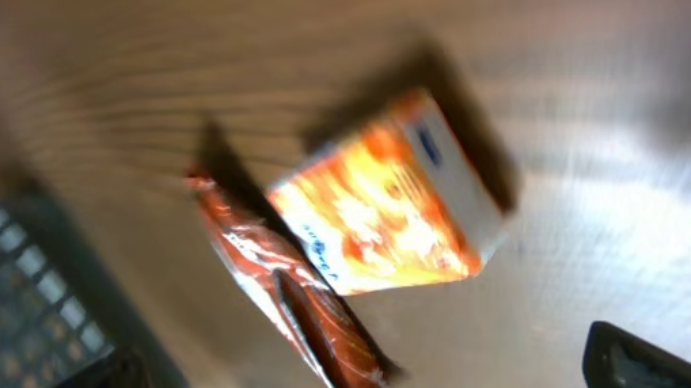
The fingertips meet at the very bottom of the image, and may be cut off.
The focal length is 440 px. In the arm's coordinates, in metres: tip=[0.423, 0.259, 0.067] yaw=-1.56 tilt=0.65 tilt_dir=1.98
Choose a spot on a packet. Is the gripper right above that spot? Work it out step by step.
Packet: pixel (388, 210)
Where the gripper would land: (446, 252)
Gap right in the image ≈ -0.019 m
Gap up in the image ≈ 0.007 m
Image right, in the arm's axes = (cos(yaw), sin(yaw)) = (cos(-1.56), sin(-1.56)) = (0.011, -1.000)
Image up, in the arm's axes = (-sin(yaw), cos(yaw)) = (1.000, 0.011)
Move = gap right × image right + gap up × image up = -0.019 × (0.011, -1.000) + 0.007 × (1.000, 0.011) = (0.007, 0.019) m
New position = tip + move = (0.423, 0.259) + (0.007, 0.019) = (0.430, 0.278) m
Length of the move = √(0.007² + 0.019²) = 0.02025 m
Lined up (within 0.02 m)? 0.02025 ≥ 0.02, so no
